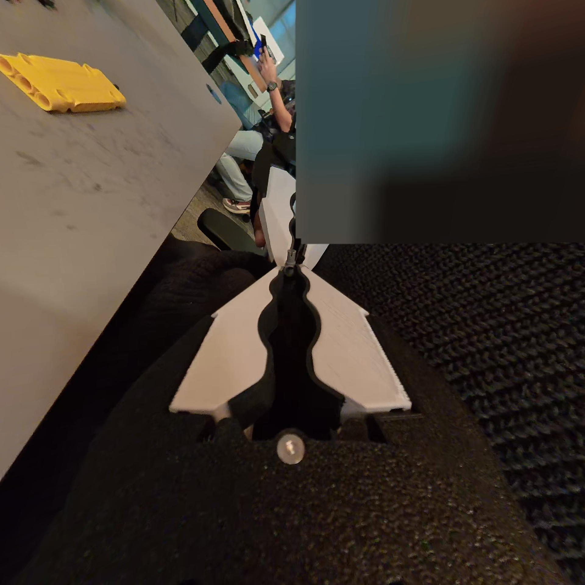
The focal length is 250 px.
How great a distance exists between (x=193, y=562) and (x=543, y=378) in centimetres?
18.1

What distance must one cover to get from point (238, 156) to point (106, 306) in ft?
6.373

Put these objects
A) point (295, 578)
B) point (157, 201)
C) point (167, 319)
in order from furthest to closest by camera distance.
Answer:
point (157, 201), point (167, 319), point (295, 578)

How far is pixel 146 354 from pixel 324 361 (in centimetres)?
8.7

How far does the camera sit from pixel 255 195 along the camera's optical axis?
26.7cm

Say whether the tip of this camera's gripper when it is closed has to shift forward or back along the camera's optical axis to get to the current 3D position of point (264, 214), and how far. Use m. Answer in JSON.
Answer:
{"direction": "forward", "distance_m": 0.027}

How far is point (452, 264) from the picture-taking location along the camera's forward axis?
0.184m

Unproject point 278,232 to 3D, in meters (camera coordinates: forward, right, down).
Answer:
(0.171, -0.010, -0.042)

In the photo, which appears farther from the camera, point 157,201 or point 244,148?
point 244,148

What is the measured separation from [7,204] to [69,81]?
99mm

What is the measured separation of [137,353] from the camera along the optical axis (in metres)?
0.111

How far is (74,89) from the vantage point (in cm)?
13.8

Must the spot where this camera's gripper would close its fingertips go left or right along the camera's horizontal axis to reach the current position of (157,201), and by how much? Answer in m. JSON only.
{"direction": "left", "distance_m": 0.090}

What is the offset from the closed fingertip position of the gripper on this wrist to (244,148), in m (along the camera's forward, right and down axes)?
(1.542, -0.331, -0.980)

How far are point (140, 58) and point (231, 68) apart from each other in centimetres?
550.1

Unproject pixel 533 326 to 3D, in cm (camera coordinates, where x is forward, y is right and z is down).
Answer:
(14.6, 14.4, 2.0)

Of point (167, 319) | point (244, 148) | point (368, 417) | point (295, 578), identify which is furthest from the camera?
point (244, 148)

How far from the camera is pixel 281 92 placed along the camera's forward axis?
1.651 metres

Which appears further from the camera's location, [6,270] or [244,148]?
[244,148]

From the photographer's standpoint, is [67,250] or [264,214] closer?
[67,250]

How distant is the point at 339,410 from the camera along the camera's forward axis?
68 mm

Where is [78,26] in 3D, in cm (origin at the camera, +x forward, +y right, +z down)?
(18.4, -16.1, -20.0)

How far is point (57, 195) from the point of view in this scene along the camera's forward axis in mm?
108

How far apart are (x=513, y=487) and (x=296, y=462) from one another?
0.153 meters

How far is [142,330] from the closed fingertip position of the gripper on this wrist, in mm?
87

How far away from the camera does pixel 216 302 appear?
0.567 ft

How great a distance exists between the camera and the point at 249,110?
1803mm
